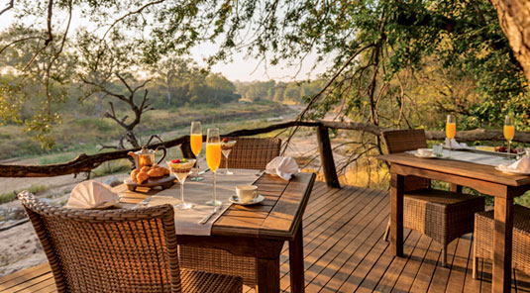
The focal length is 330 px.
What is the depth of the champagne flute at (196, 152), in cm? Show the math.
Opposite edges: (196, 121), (196, 181)
Physical span across the view ≈ 28.6 cm
Apparent span = 181 - 121 = 60 px
Depth = focal length * physical span / apparent span = 330 * 28.6 / 60 = 157.3 cm
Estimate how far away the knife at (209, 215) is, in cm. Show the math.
Opposite edges: (201, 224), (221, 205)
Physical span across the view ≈ 10.3 cm
Apparent span = sqrt((221 - 201)^2 + (224 - 205)^2) = 28 px
Depth = focal length * physical span / apparent span = 330 * 10.3 / 28 = 121.4 cm
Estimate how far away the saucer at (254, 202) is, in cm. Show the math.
Opposite edges: (228, 200), (264, 199)
Physical span across the view ≈ 14.9 cm
Apparent span = sqrt((264 - 228)^2 + (200 - 199)^2) = 36 px
Depth = focal length * physical span / apparent span = 330 * 14.9 / 36 = 136.6 cm
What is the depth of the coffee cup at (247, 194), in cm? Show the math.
Opposite edges: (236, 194), (257, 194)
Physical span across the view ≈ 8.6 cm
Apparent span = 257 - 236 = 21 px
Depth = focal length * physical span / apparent span = 330 * 8.6 / 21 = 135.1 cm
